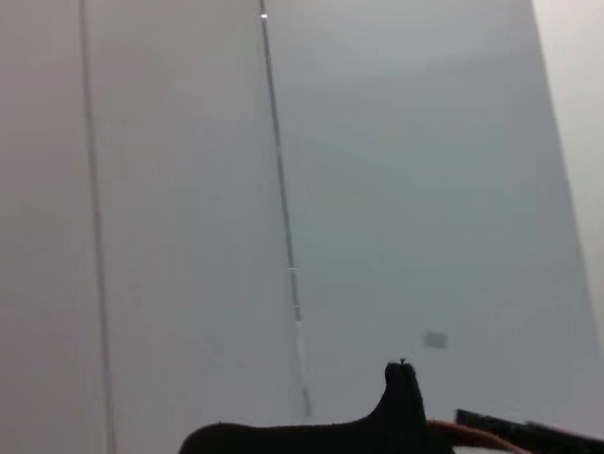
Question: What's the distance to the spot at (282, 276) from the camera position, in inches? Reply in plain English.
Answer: The spot at (282, 276) is at a depth of 35.7 in.

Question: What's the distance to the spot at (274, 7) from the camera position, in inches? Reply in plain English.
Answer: The spot at (274, 7) is at a depth of 40.1 in.

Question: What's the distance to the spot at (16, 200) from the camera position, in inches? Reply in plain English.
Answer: The spot at (16, 200) is at a depth of 19.1 in.

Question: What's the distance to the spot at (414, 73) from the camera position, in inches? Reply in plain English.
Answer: The spot at (414, 73) is at a depth of 36.1 in.

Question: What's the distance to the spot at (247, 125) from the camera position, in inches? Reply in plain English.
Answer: The spot at (247, 125) is at a depth of 35.4 in.

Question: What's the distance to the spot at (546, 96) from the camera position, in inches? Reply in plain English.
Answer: The spot at (546, 96) is at a depth of 33.4 in.

